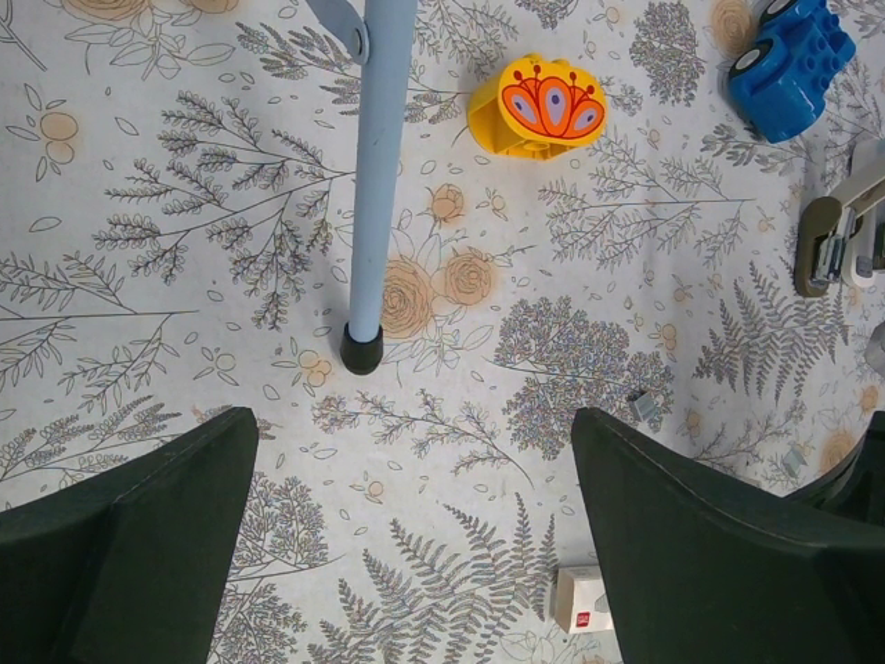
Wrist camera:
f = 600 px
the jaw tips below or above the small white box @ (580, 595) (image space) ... Above
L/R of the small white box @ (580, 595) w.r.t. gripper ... Right
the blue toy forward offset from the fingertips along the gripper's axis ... 27.9 cm
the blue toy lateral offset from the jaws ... Right by 22.9 cm
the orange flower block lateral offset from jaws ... Right by 5.6 cm
